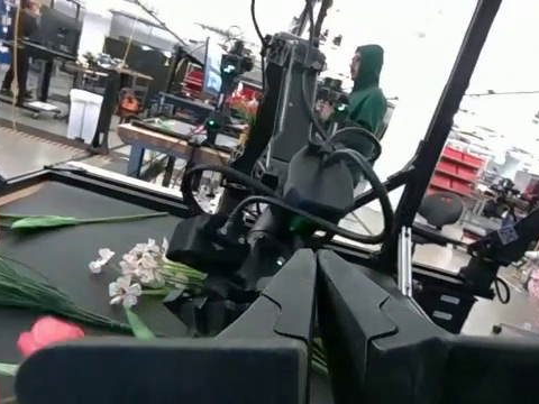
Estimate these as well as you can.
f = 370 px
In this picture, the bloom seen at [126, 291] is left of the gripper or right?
left
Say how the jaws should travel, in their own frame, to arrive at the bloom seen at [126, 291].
199 millimetres to the left, 188 millimetres down, 272 millimetres forward
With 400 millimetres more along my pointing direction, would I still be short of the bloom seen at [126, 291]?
no
